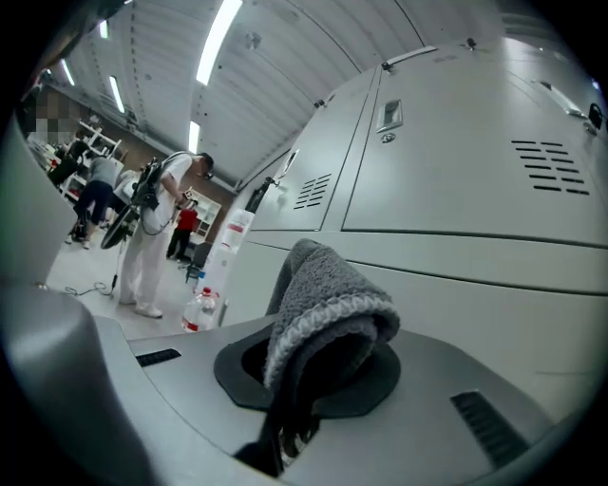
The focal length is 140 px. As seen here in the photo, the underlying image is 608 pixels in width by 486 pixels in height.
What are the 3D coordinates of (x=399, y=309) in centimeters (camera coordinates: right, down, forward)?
(6.1, 4.6, 8.2)

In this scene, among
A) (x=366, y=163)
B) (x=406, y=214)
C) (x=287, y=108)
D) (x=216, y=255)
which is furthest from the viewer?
(x=287, y=108)

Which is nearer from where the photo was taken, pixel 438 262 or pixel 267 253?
pixel 438 262

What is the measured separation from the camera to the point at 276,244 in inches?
9.11

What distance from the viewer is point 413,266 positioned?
0.087 m

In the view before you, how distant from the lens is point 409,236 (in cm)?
9.6

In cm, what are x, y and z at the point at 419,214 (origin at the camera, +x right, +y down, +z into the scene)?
(8.8, -2.1, 9.6)

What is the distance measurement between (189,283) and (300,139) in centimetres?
313.9

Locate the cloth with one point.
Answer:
(323, 298)

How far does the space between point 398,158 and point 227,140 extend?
3.583 m

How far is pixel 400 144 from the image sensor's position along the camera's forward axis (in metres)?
0.133

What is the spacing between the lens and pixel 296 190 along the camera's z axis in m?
0.267

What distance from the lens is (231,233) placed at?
4.615ft

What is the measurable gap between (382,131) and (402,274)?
0.663ft

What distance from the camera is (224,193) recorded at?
12.449 feet

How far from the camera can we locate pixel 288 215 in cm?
24.6

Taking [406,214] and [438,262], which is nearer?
[438,262]

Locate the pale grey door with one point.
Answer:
[450,182]

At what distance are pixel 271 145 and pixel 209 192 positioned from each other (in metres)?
2.427
